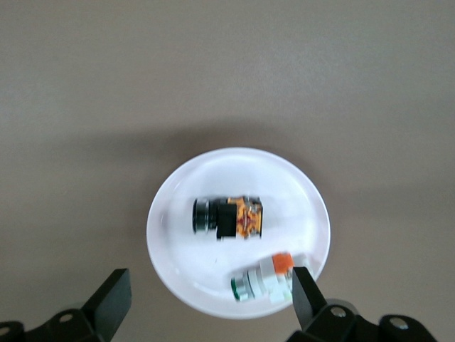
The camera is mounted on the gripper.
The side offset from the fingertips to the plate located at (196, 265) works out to 2.4 cm left.
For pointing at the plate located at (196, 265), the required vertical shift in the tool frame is down.
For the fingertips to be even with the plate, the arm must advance 13.2 cm.
